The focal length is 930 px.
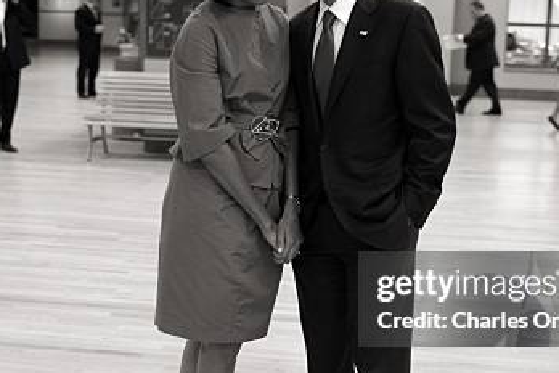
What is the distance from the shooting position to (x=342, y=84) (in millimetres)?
2638

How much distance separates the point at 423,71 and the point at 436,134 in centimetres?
18

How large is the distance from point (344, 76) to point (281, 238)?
0.49 m

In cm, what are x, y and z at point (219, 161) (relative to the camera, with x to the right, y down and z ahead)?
(-17, -7, 259)

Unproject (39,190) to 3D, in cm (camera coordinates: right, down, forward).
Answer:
(-211, 4, 816)

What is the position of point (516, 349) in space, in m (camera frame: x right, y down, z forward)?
(1.16, 0.80, 4.57)

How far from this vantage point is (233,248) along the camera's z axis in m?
2.68

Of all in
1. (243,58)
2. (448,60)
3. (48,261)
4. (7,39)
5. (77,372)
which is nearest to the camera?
(243,58)

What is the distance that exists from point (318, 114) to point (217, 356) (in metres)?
0.79

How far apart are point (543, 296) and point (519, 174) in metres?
6.82

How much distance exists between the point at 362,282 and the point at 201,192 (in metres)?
0.54

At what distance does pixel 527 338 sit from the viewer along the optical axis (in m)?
3.14

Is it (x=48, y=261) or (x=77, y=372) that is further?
(x=48, y=261)

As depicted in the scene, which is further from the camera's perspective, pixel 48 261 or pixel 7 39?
pixel 7 39

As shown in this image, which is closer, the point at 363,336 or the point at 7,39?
the point at 363,336

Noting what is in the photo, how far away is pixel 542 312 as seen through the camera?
2.88 meters

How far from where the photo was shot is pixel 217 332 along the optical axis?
8.88 feet

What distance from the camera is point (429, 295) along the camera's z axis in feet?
9.34

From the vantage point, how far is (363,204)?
2.65 meters

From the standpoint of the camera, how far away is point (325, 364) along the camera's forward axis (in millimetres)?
2978

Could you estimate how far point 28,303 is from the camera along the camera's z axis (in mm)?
5078

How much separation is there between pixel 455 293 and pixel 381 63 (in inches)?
29.3

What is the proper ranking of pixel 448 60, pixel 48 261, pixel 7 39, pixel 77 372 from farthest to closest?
pixel 448 60
pixel 7 39
pixel 48 261
pixel 77 372
